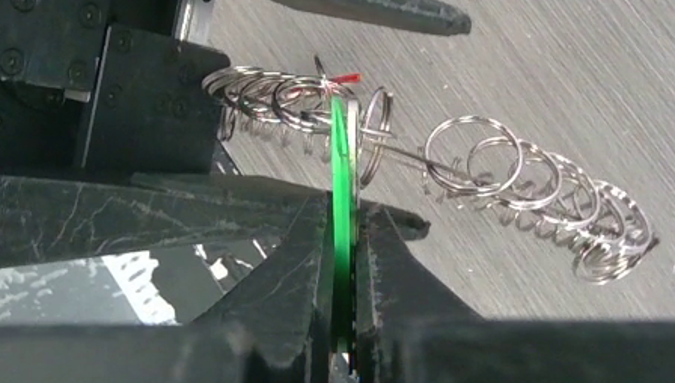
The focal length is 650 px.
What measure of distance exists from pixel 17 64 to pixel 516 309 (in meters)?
0.44

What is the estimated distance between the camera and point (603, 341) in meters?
0.03

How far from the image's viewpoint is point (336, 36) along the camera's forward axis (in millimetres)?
518

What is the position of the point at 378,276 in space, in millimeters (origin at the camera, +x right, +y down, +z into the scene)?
(6, 12, 96)

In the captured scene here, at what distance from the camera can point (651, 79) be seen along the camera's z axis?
50.2cm

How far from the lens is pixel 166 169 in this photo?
188mm

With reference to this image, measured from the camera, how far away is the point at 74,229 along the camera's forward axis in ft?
0.49

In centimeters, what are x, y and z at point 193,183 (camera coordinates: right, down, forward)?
(-3.5, -0.2, 16.2)

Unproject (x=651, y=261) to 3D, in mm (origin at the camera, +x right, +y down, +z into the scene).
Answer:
(246, 54, 505)

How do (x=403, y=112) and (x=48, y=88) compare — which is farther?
(x=403, y=112)

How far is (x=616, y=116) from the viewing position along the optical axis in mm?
504

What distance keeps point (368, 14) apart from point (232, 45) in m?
0.38

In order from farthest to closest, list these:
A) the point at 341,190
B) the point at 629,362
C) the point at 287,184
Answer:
the point at 287,184 → the point at 341,190 → the point at 629,362

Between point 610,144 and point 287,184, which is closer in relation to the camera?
point 287,184

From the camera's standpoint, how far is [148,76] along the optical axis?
176mm

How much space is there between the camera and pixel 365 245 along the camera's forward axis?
0.11 metres

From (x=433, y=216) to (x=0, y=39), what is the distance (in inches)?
15.96

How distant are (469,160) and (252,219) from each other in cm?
35.4

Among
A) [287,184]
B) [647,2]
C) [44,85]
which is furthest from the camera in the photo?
[647,2]

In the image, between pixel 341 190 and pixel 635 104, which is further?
pixel 635 104

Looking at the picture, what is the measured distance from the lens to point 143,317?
0.53 metres

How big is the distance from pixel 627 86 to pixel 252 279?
1.587 feet

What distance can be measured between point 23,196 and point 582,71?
1.506 ft
